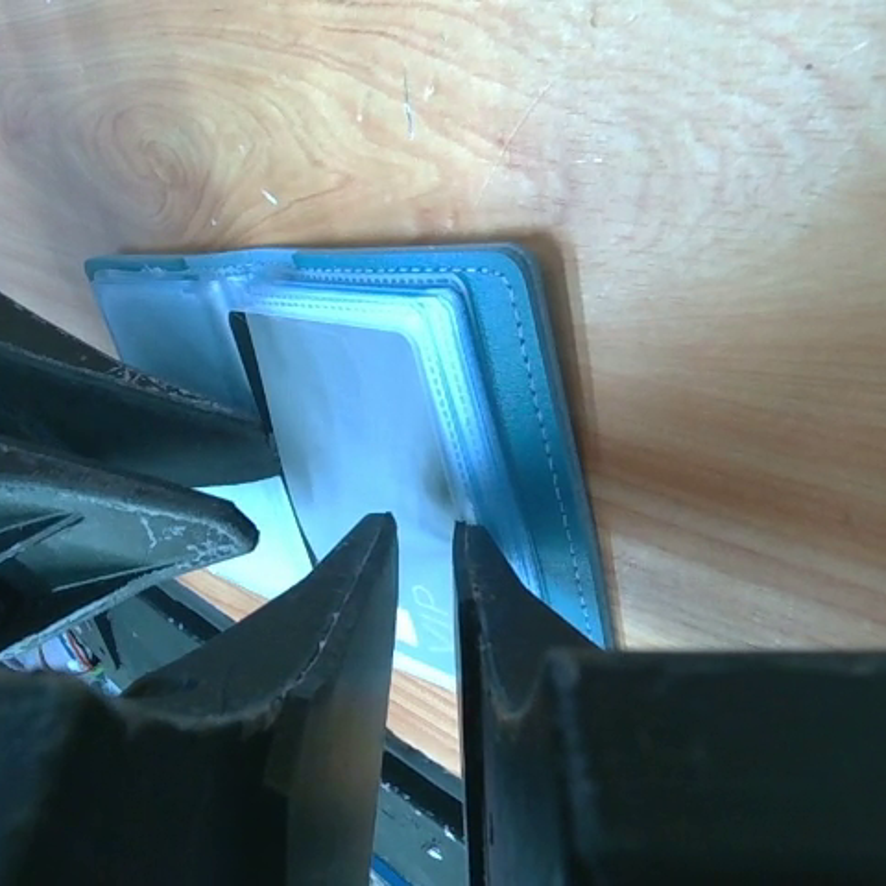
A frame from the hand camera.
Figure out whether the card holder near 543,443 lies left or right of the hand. right
